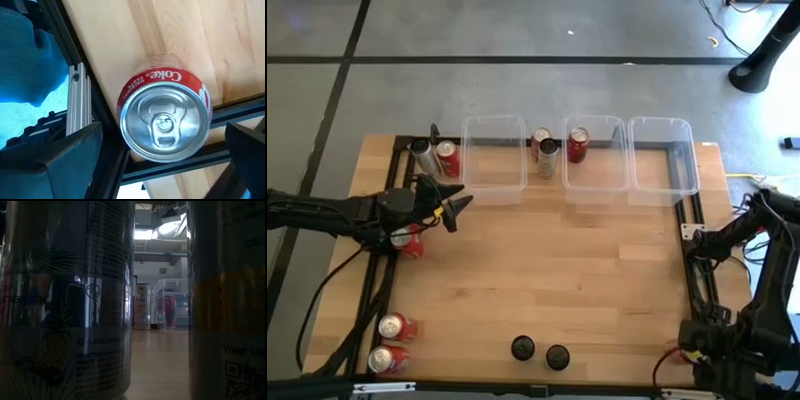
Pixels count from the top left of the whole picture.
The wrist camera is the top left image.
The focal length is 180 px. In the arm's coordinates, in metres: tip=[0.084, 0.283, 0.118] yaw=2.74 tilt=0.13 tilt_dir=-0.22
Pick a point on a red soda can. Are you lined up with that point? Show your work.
Red soda can: at (164, 121)
Going straight down, the gripper lands at: (169, 118)
Gap right in the picture ≈ -0.003 m
Gap up in the picture ≈ -0.003 m
Picture right, in the arm's axes = (cos(yaw), sin(yaw)) = (cos(2.74), sin(2.74)) = (-0.920, 0.391)
Picture up, in the arm's axes = (-sin(yaw), cos(yaw)) = (-0.391, -0.920)
Move = gap right × picture right + gap up × picture up = -0.003 × (-0.920, 0.391) + (-0.003) × (-0.391, -0.920) = (0.004, 0.002) m
Goal = tip + move = (0.084, 0.283) + (0.004, 0.002) = (0.088, 0.285) m
Length of the move = √(0.004² + 0.002²) = 0.004 m
Lined up (within 0.02 m)? 0.004 < 0.02, so yes
